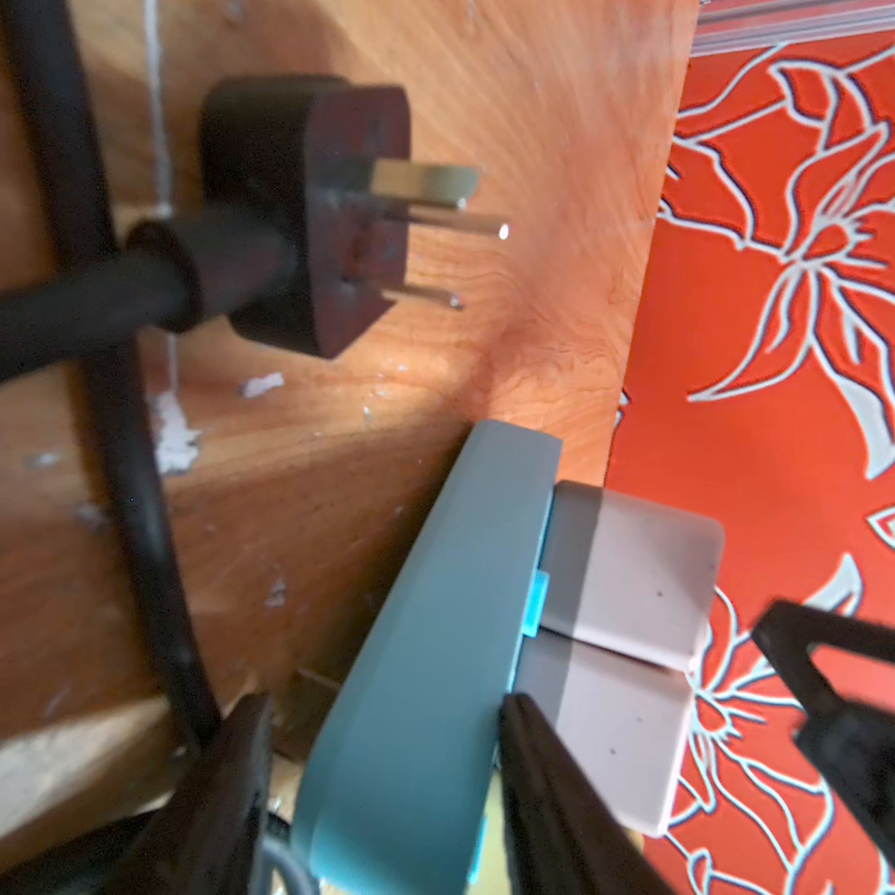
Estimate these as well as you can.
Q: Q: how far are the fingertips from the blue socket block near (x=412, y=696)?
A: 9 mm
